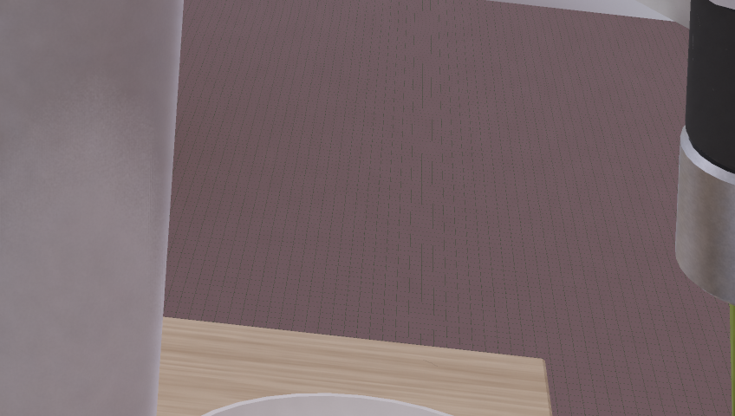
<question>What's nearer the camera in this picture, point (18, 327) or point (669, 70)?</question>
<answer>point (18, 327)</answer>
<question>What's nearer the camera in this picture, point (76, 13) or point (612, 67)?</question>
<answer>point (76, 13)</answer>
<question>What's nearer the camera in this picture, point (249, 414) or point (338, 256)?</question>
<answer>point (249, 414)</answer>
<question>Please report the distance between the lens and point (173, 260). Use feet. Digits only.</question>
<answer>11.3</answer>
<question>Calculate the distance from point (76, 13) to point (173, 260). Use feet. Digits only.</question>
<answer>9.9</answer>
